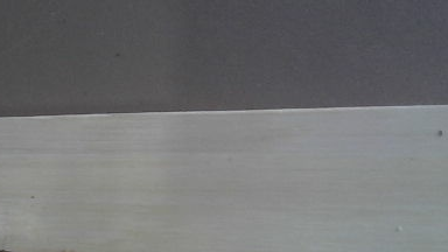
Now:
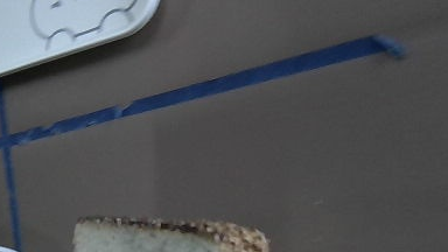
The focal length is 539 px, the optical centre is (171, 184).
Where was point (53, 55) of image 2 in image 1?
out of view
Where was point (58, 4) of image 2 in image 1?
out of view
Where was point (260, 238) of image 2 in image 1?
moved
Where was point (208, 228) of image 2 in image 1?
moved
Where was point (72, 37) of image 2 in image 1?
out of view
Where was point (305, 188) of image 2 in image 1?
out of view
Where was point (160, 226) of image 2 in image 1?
moved
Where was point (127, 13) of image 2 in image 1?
out of view
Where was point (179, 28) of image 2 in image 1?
out of view
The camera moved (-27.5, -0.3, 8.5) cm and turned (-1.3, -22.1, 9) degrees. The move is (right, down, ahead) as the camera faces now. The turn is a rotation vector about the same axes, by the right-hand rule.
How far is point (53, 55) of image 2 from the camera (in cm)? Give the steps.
Same point in image 1: out of view, so can't triangulate
Estimated depth ≈ 41.1 cm
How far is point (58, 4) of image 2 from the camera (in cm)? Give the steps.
Same point in image 1: out of view, so can't triangulate
Estimated depth ≈ 43.1 cm
